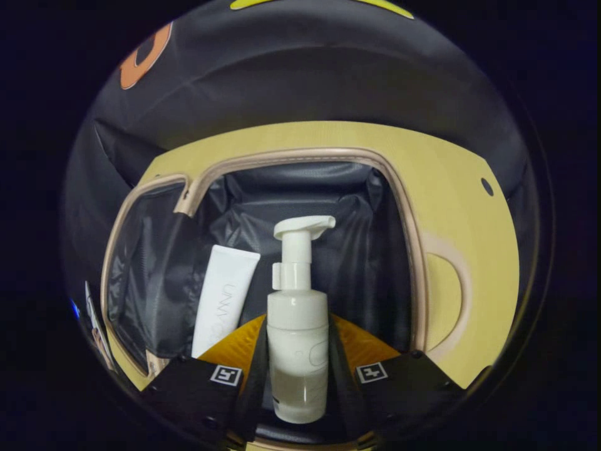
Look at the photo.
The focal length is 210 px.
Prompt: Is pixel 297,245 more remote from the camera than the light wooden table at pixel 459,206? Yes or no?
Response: no

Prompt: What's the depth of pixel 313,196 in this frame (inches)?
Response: 10.7

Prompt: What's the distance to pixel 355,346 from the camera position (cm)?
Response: 8.8

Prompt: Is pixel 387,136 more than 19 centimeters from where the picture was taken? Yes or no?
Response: yes

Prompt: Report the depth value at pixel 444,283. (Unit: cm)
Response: 19.8

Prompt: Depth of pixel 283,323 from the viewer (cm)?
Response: 9.9

